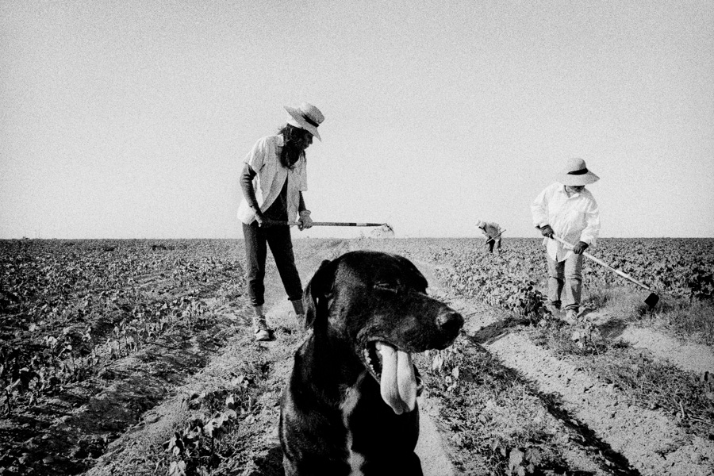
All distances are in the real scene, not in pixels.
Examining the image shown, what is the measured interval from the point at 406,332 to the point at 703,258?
18139 millimetres

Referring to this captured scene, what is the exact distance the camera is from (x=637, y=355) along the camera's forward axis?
4.94 metres

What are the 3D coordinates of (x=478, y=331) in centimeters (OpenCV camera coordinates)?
(215, 164, 668)

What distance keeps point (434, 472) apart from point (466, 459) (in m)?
0.29

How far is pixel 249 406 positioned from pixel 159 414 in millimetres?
1008

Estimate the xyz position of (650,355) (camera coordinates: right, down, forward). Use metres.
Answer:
(3.90, 1.56, 5.03)

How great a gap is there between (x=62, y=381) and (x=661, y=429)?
20.0 feet

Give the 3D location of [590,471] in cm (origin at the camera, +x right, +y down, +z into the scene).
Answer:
(171, 171, 277)

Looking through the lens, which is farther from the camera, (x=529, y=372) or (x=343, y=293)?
(x=529, y=372)

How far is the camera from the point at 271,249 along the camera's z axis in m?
4.91

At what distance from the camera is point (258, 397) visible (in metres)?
3.85

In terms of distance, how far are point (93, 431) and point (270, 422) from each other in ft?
5.49

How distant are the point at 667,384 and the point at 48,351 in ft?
24.4

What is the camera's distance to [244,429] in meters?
3.22

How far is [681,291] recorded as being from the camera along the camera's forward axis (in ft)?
27.0

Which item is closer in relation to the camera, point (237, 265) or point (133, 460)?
point (133, 460)

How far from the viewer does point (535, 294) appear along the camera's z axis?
661 centimetres

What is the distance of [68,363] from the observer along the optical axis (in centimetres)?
477

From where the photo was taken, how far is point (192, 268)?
1302 centimetres

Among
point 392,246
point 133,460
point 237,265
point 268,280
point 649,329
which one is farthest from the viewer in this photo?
point 392,246

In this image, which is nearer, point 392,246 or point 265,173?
point 265,173

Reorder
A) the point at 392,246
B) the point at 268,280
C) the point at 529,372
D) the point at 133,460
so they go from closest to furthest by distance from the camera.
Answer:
the point at 133,460, the point at 529,372, the point at 268,280, the point at 392,246

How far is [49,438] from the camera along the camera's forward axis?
3.28 meters
